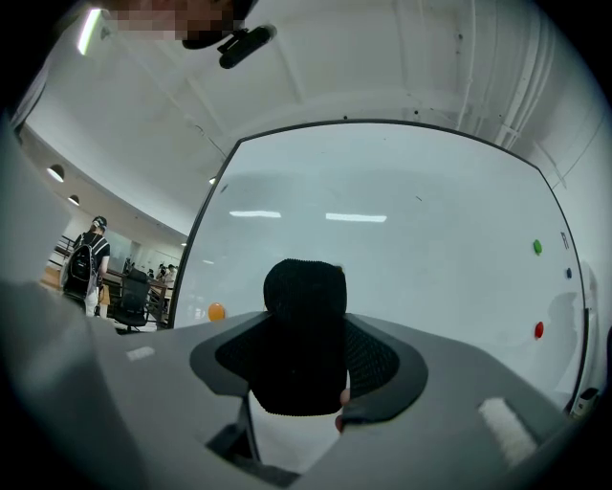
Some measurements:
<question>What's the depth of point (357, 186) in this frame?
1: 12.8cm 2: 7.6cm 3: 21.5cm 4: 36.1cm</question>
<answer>3: 21.5cm</answer>
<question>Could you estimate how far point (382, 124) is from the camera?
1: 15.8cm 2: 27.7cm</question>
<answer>2: 27.7cm</answer>
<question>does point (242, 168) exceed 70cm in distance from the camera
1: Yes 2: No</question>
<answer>2: No</answer>
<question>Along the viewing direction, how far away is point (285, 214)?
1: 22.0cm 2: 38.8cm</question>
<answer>1: 22.0cm</answer>
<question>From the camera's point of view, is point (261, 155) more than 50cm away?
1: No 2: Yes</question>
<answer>1: No</answer>
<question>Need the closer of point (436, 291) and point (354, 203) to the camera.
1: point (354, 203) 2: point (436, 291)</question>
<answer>2: point (436, 291)</answer>
